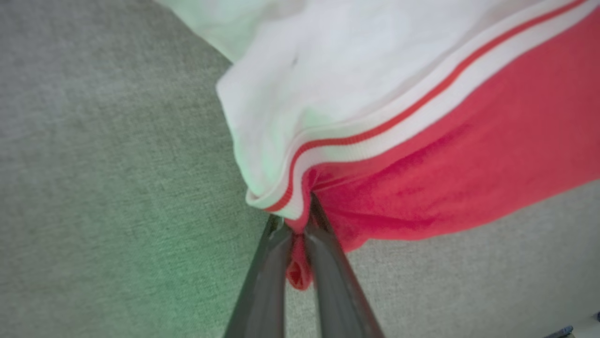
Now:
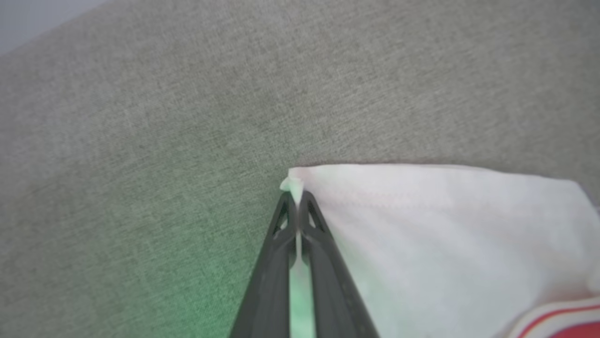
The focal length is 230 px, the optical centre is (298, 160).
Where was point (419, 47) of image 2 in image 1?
out of view
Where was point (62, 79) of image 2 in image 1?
out of view
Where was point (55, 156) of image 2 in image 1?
out of view
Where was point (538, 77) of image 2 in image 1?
out of view
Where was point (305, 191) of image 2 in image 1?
moved
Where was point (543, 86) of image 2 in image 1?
out of view
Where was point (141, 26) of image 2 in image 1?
out of view
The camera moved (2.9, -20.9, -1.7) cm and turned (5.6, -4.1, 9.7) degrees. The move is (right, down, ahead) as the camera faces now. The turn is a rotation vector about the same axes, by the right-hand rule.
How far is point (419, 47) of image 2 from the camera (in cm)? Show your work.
Same point in image 1: out of view, so can't triangulate
Depth by eye ≈ 10.9 cm
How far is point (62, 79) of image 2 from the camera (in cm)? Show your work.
Same point in image 1: out of view, so can't triangulate
Depth by eye ≈ 10.5 cm
